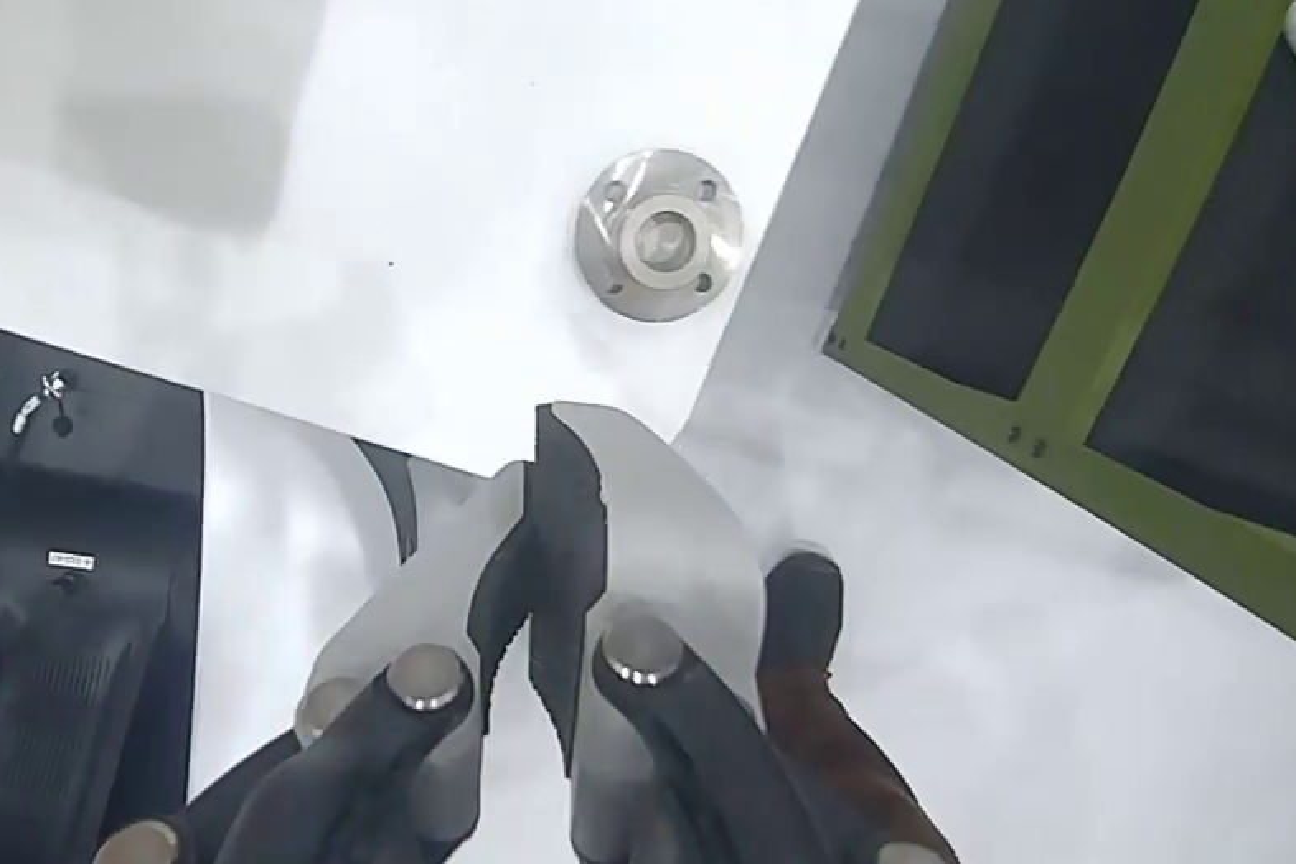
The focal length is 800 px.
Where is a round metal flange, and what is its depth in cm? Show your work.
Location: (658, 228)
Opposite edges: (657, 149), (657, 320)
Apparent span = 320 − 149 = 171 px
Real span ≈ 5.6 cm
Depth = focal length × real span ÷ apparent span = 800 × 5.6 ÷ 171 = 26.2 cm
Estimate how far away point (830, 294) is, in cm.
90.8
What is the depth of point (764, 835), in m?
0.069
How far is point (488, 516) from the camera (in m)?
0.116
